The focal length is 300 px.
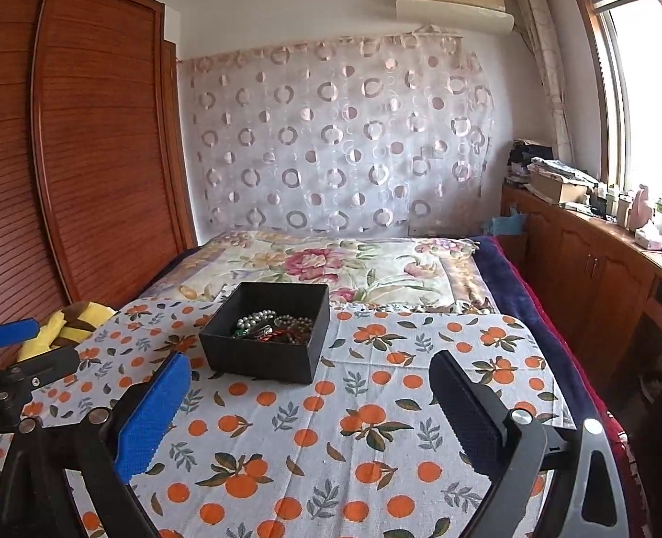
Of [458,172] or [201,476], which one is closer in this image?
[201,476]

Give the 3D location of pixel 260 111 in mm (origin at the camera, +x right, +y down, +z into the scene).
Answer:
(-503, -1173, 1921)

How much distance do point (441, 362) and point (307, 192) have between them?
2.148 meters

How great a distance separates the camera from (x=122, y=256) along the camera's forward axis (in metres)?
0.961

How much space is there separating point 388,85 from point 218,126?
131.6 centimetres

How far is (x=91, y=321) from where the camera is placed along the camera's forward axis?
1.700 ft

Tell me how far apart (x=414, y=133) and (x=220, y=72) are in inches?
60.78

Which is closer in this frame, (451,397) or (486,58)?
(451,397)

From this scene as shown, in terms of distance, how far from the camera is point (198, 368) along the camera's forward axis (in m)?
0.323

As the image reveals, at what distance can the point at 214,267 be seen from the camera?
1178 mm

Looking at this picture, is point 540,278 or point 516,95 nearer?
point 540,278

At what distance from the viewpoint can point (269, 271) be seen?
3.965 feet

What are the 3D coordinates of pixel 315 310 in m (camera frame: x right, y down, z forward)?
(-0.021, 0.056, 0.398)

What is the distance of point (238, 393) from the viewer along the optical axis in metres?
0.289

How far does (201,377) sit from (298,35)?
2299 mm

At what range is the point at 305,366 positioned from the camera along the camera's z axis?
288mm

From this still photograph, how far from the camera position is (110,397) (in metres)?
0.260

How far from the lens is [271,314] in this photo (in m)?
0.392

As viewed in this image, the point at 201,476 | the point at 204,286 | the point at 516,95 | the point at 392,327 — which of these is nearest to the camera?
the point at 201,476

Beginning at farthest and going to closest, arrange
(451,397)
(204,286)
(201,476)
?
(204,286) → (201,476) → (451,397)

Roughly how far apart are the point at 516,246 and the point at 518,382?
66.20 inches

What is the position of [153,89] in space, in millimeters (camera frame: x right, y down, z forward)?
(-815, -853, 1009)

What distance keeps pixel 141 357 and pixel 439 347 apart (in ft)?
1.305
